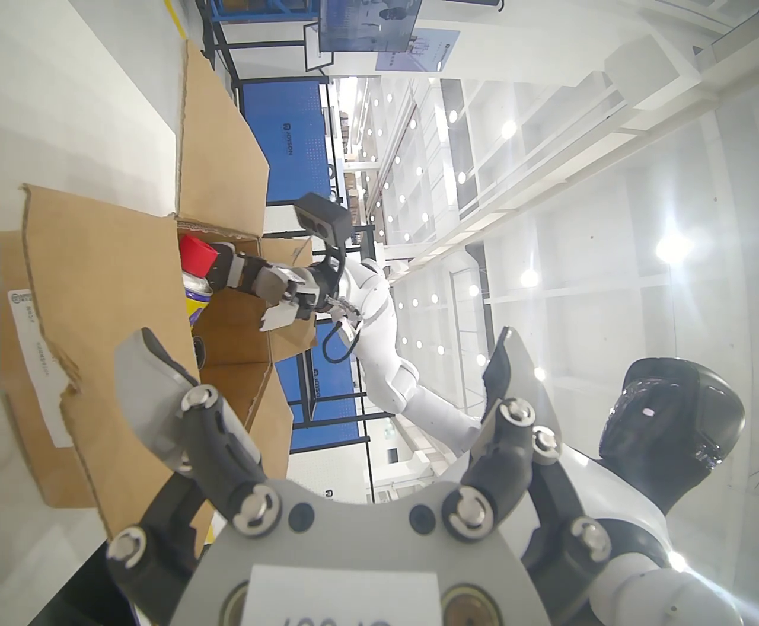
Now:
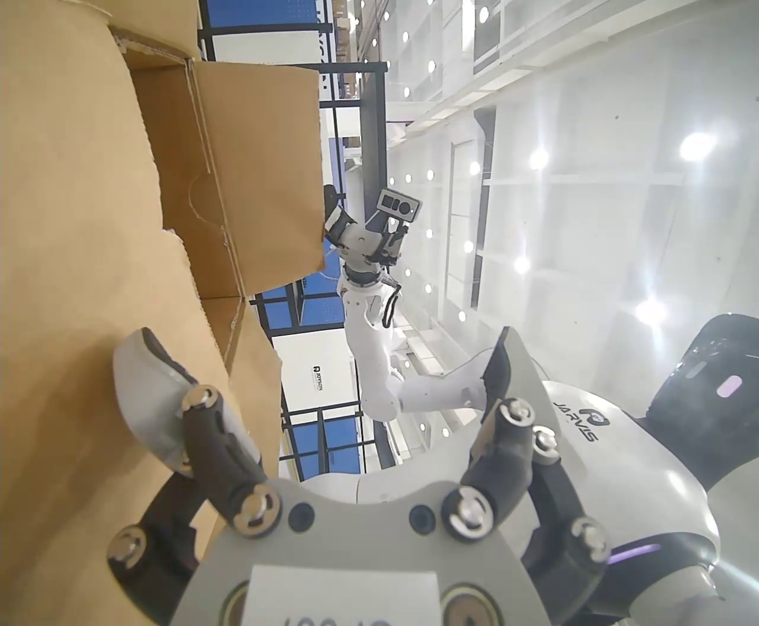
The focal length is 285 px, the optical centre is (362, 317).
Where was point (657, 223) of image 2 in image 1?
[657, 320]
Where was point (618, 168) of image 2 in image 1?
[603, 277]
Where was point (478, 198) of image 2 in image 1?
[482, 316]
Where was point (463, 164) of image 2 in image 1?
[463, 288]
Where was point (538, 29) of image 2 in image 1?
[506, 184]
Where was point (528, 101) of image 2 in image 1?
[509, 235]
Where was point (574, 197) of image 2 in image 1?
[570, 306]
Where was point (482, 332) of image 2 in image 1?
hidden
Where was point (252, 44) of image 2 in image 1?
[287, 212]
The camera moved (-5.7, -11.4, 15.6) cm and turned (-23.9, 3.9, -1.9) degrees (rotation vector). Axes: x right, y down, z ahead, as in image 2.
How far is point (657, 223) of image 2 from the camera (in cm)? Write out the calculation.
Match in image 1: (657, 320)
Lens distortion: too large to triangulate
Depth by eye ≈ 310.9 cm
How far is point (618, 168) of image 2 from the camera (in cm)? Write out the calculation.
Match in image 1: (603, 277)
Lens distortion: too large to triangulate
Depth by eye ≈ 324.8 cm
